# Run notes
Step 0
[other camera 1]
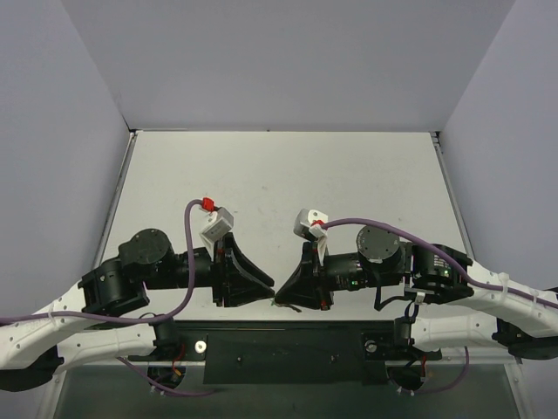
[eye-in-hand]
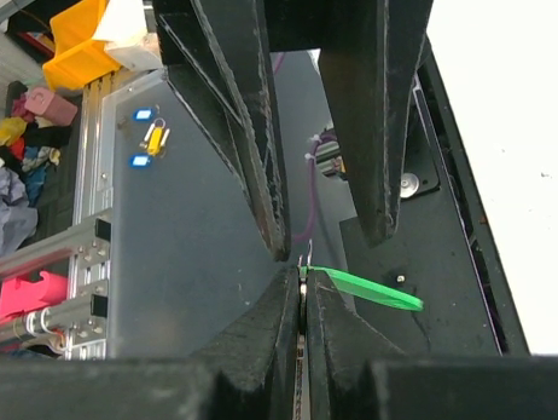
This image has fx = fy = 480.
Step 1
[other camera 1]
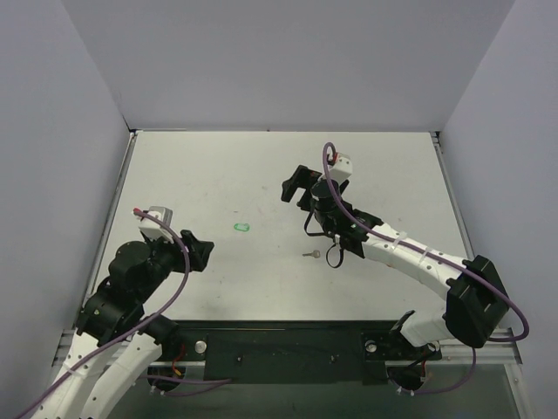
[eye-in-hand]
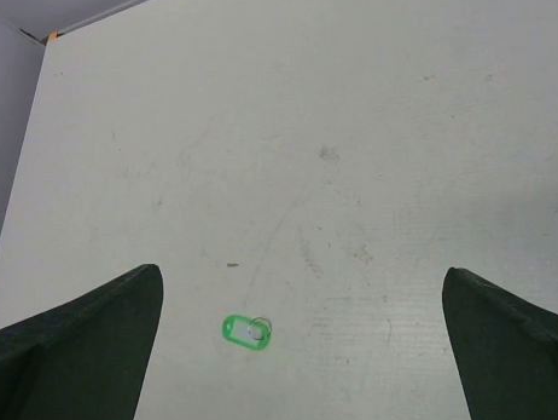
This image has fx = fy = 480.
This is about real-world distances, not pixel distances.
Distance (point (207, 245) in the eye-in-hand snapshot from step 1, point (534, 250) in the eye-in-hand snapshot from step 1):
10.9 in
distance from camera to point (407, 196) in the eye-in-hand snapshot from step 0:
20.7 in
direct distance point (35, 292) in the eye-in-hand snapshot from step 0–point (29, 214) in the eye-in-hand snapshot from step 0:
66.0 in
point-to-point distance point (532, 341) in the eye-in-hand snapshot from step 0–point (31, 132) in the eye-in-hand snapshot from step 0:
96.5 in
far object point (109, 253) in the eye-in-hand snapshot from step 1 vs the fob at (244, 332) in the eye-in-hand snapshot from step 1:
point (109, 253) in the eye-in-hand snapshot from step 1
